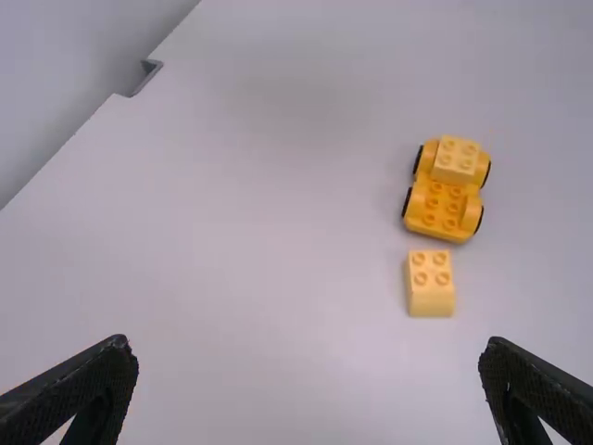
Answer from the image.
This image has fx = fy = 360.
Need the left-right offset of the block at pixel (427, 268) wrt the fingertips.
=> Best guess: 0.093 metres right.
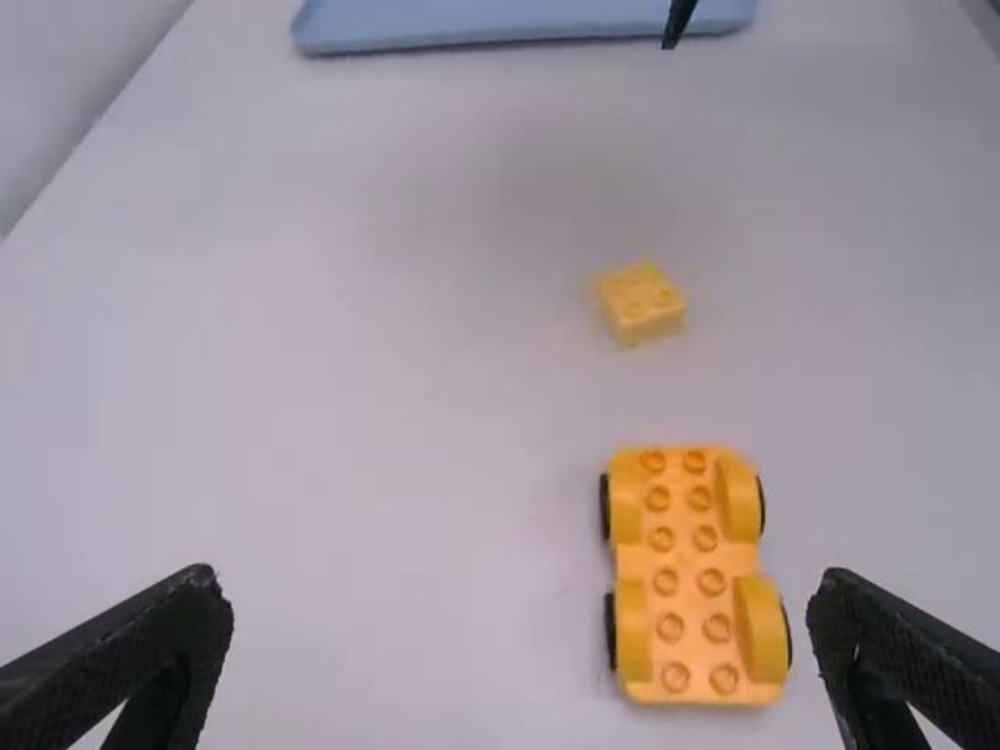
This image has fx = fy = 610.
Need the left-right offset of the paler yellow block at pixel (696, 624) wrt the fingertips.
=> Best guess: 0.063 metres right.
